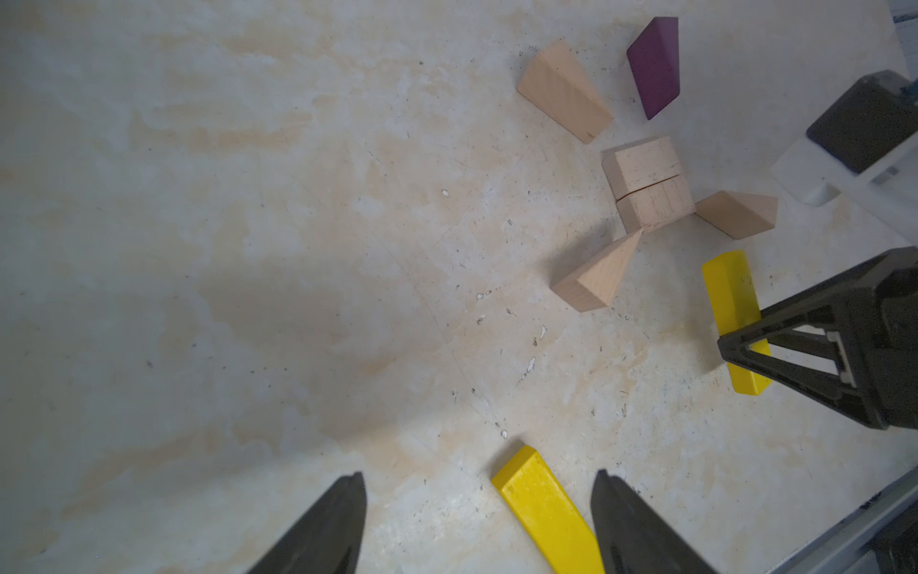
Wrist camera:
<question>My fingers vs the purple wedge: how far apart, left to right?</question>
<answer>5.7 in to the right, approximately.</answer>
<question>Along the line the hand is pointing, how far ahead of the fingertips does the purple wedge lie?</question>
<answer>About 9.0 in, forward only.</answer>
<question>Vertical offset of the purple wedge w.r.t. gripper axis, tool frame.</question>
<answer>I'd say 4.8 in up.</answer>
